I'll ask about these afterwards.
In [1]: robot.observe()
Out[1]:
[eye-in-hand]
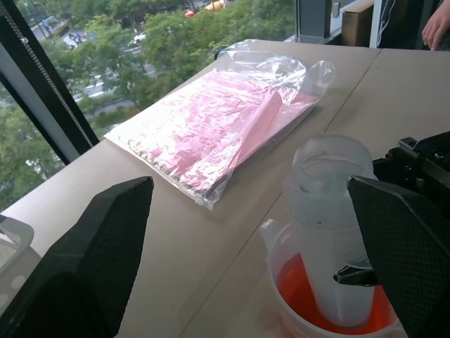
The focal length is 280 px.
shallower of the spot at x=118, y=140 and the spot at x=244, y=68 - the spot at x=118, y=140
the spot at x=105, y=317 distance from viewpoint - 6.2 cm
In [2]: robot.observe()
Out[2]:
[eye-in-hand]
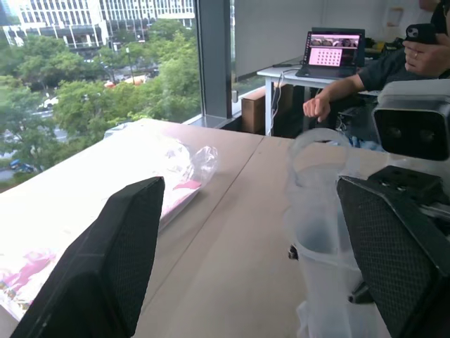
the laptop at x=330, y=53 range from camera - 143.4 cm
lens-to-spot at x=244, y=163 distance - 56.3 cm
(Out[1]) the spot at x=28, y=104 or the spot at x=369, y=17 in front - the spot at x=28, y=104
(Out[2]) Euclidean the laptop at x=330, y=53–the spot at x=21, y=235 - 149.9 cm
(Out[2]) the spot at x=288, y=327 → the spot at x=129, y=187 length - 25.6 cm
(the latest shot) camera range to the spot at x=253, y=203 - 45.4 cm
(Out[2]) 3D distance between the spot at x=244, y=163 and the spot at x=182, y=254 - 24.9 cm
